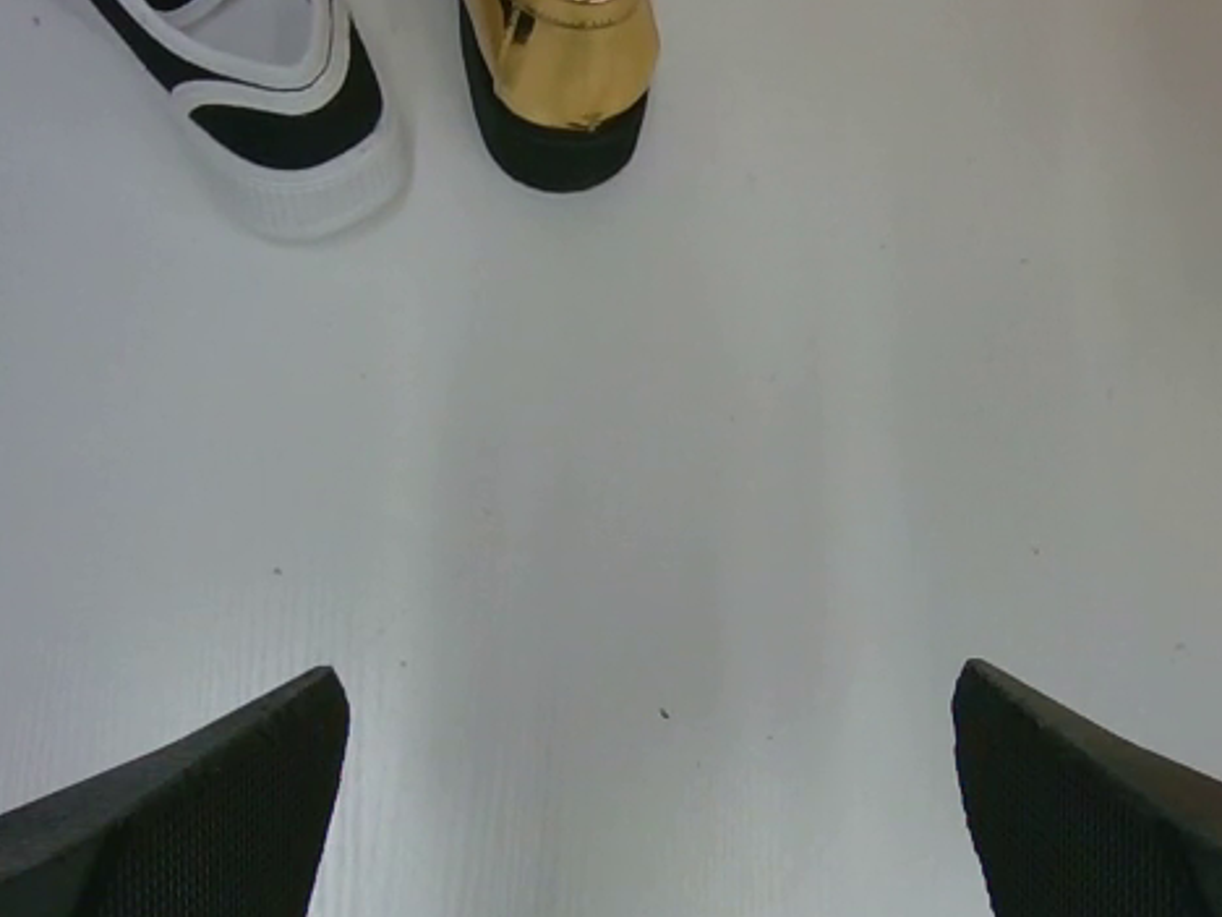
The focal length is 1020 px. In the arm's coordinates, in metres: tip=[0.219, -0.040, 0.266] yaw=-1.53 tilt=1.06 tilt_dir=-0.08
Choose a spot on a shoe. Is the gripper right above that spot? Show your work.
Shoe: at (560, 14)
Spot straight below the gripper: (510, 713)
Gap right in the image ≈ 0.004 m
Gap up in the image ≈ 0.238 m
Image right, in the arm's axes = (cos(yaw), sin(yaw)) = (cos(-1.53), sin(-1.53)) = (0.041, -0.999)
Image up, in the arm's axes = (-sin(yaw), cos(yaw)) = (0.999, 0.041)
Move = gap right * image right + gap up * image up = 0.004 * (0.041, -0.999) + 0.238 * (0.999, 0.041) = (0.238, 0.006) m
Goal = tip + move = (0.219, -0.040) + (0.238, 0.006) = (0.457, -0.034) m
Distance to move = sqrt(0.238^2 + 0.006^2) = 0.238 m
Lined up (within 0.02 m)? 0.238 >= 0.02, so no
